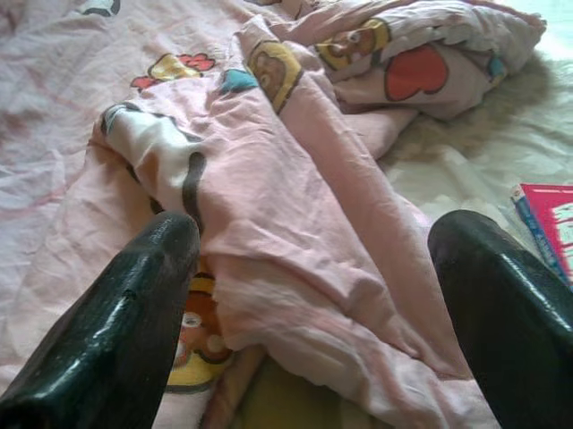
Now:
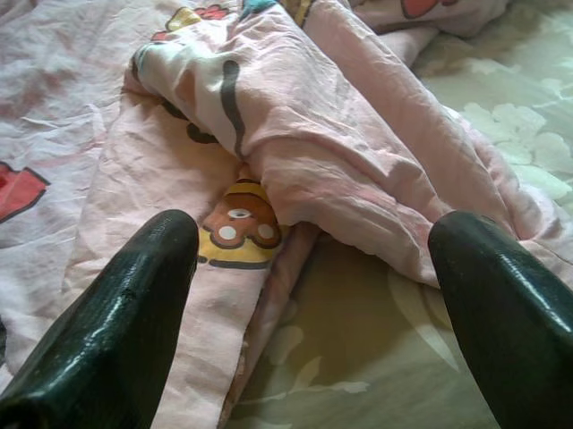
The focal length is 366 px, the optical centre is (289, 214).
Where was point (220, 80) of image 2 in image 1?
[184, 174]
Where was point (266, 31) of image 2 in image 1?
[240, 119]
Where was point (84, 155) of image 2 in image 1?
[37, 211]
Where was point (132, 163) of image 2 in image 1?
[82, 239]
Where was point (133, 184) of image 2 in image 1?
[81, 266]
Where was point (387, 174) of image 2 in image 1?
[346, 295]
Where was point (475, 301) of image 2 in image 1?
on the gripper
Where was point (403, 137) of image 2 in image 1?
[368, 244]
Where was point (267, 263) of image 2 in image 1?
[211, 382]
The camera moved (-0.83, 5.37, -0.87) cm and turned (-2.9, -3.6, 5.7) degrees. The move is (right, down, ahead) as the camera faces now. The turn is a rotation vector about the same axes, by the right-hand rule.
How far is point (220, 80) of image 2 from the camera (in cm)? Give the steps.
In image 1: (184, 174)
Lens distortion: small
With the camera's turn undone = (184, 174) rotated by (2.9, 3.6, -5.7) degrees = (204, 165)
Shift in y = 165 - 80 = 85 px
Pixels from centre = 165 - 214 = -49 px
Depth = (focal length * move down - pixels from centre * move ahead) / shift = (366 * 5.37 - (-49) * (-0.87)) / 85 = (1965.42 - 42.63) / 85 = 1922.79 / 85 = 22.6 cm
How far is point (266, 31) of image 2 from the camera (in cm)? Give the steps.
In image 1: (240, 119)
Lens distortion: small
With the camera's turn undone = (240, 119) rotated by (2.9, 3.6, -5.7) degrees = (253, 104)
Shift in y = 104 - 31 = 73 px
Pixels from centre = 104 - 214 = -110 px
Depth = (focal length * move down - pixels from centre * move ahead) / shift = (366 * 5.37 - (-110) * (-0.87)) / 73 = (1965.42 - 95.7) / 73 = 1869.72 / 73 = 25.6 cm
